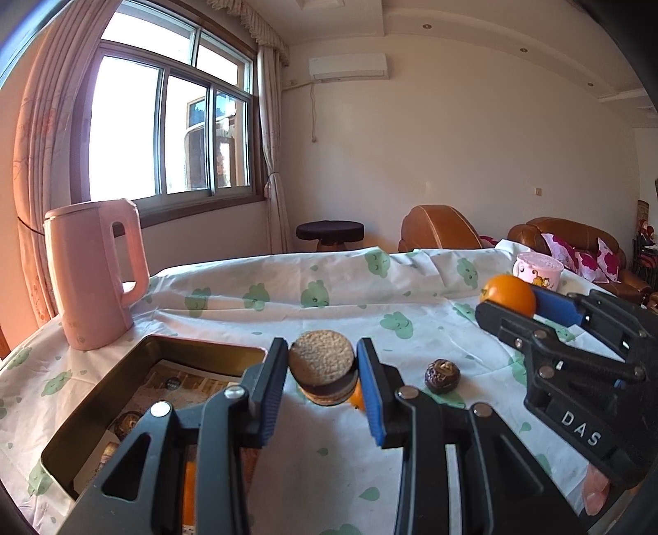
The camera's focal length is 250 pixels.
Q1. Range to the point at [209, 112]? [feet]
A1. About 4.6 ft.

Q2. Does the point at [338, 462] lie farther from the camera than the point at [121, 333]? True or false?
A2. False

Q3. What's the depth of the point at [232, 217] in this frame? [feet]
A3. Its depth is about 6.0 ft.

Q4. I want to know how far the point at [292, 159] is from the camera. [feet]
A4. Around 7.8 ft.

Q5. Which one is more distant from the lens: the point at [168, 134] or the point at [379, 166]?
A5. The point at [379, 166] lies farther out.

